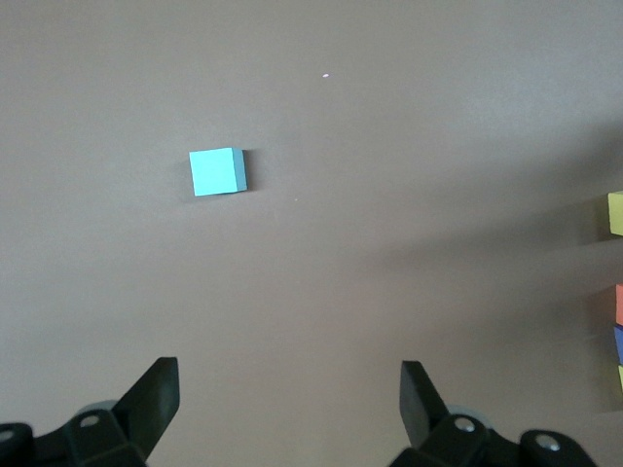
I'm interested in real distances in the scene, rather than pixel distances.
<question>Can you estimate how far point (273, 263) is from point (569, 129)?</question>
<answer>about 18.4 inches</answer>
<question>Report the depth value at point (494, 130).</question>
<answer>about 21.0 inches</answer>
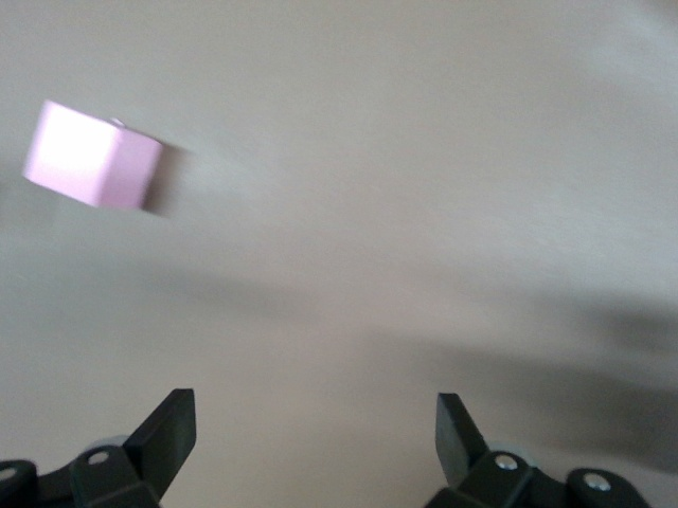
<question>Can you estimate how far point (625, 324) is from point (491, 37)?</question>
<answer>about 10.8 inches</answer>
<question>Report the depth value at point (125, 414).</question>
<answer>about 15.5 inches</answer>
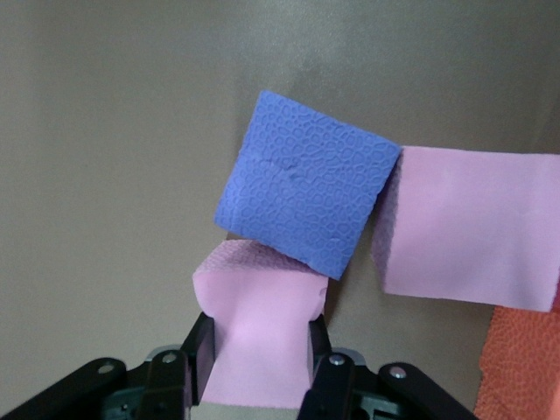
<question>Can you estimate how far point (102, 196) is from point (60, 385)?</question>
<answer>about 5.5 inches</answer>
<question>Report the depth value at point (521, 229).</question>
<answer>about 4.8 inches</answer>
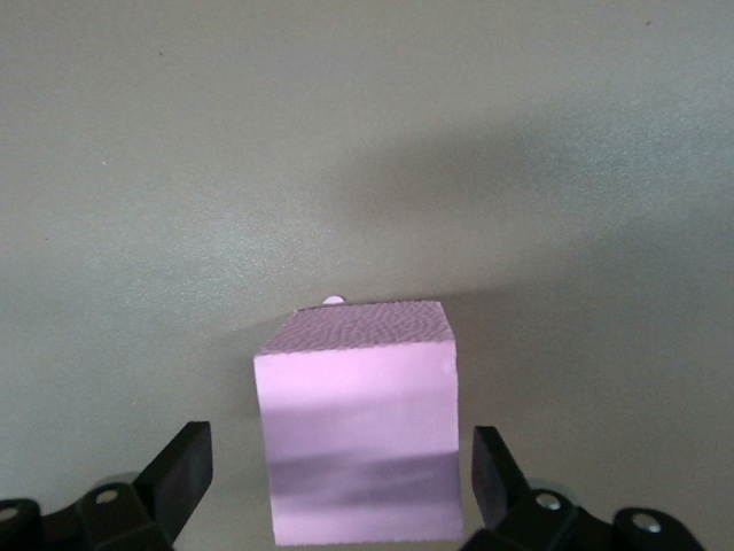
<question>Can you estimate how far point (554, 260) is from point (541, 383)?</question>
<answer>about 2.1 inches</answer>
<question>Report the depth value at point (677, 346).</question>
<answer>about 7.3 inches</answer>
